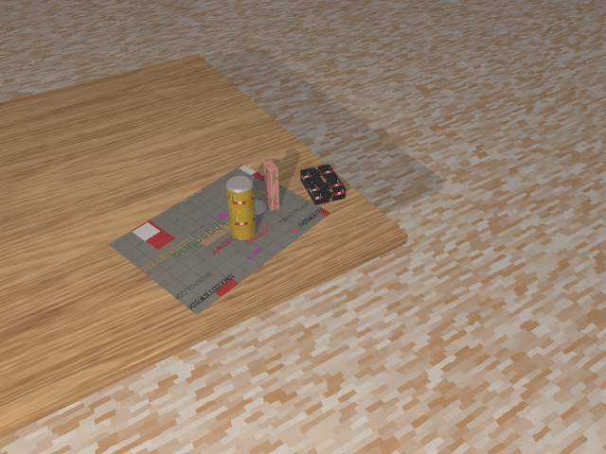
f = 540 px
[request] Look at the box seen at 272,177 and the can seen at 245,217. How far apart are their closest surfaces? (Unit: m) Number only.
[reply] 0.065
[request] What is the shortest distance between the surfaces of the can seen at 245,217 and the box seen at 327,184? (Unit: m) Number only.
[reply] 0.152
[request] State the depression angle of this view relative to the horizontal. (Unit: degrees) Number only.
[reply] 42
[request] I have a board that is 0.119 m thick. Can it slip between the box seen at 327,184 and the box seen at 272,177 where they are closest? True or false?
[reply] false
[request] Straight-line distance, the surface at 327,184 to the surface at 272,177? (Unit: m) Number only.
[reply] 0.145
